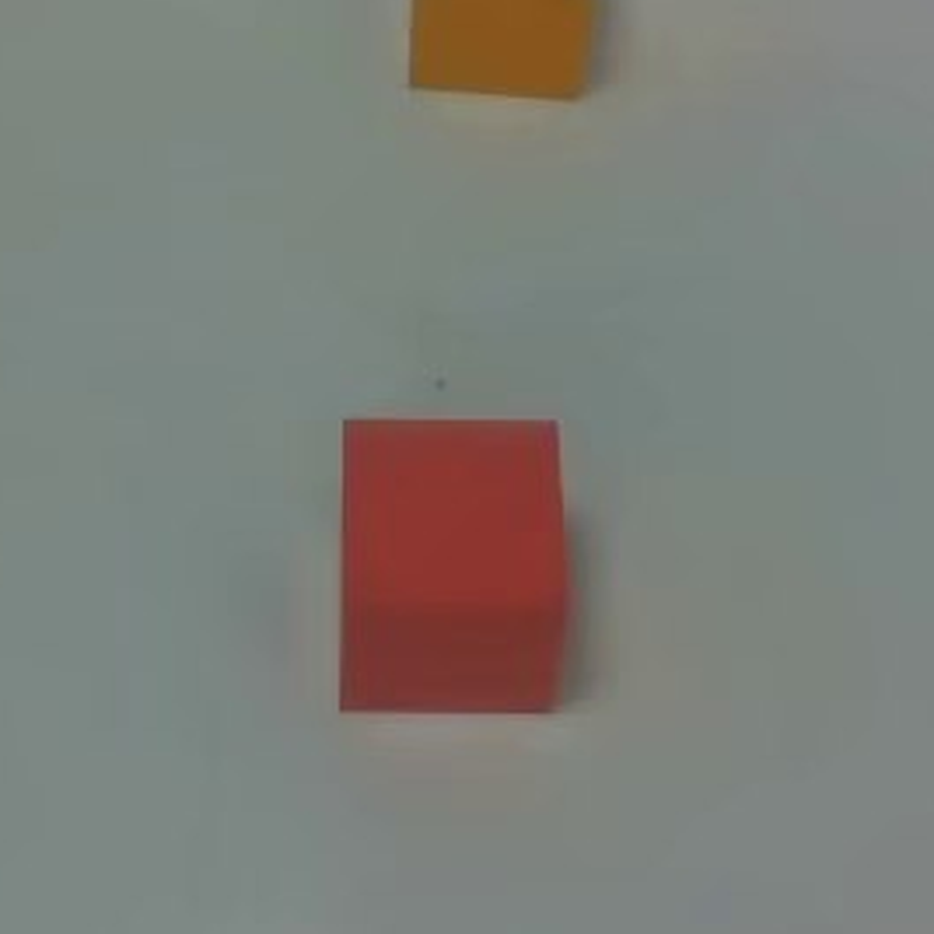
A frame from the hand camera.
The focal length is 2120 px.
How broad is the red cube?
Answer: Maybe 0.040 meters.
Depth estimate for the red cube, please.
Answer: Roughly 0.372 meters from the viewpoint.
